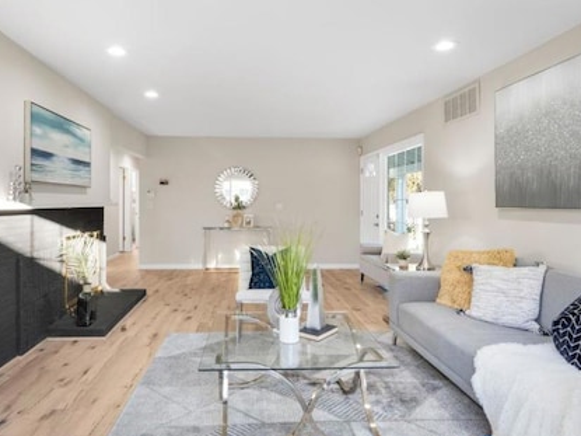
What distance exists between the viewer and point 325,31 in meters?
2.80

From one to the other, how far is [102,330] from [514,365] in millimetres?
3151

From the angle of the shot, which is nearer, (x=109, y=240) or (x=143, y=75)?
(x=143, y=75)

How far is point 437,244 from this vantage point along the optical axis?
4719 mm

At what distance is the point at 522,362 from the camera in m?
2.17

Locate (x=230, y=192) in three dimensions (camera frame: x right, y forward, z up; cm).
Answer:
(-110, 739, 47)

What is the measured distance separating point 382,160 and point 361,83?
2.83 metres

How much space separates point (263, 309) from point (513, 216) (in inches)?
98.0

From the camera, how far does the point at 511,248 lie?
3528mm

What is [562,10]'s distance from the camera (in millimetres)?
2592

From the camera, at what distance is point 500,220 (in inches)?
145

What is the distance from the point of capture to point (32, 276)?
330 cm

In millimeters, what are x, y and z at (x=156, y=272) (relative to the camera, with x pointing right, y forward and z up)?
(-2282, 6882, -909)

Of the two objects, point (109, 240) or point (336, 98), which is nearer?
point (336, 98)

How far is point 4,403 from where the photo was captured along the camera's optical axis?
97.2 inches

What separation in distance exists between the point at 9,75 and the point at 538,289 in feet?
13.1

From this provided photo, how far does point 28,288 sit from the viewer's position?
10.6 ft

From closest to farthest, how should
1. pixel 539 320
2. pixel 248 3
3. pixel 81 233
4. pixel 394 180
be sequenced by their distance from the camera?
pixel 248 3 → pixel 539 320 → pixel 81 233 → pixel 394 180

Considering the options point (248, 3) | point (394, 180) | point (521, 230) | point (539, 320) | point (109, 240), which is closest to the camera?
point (248, 3)

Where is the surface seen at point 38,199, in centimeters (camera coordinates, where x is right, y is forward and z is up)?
(-220, 344, 16)

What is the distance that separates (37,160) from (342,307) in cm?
349

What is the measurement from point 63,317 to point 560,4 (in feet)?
15.1

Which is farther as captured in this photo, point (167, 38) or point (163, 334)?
point (163, 334)
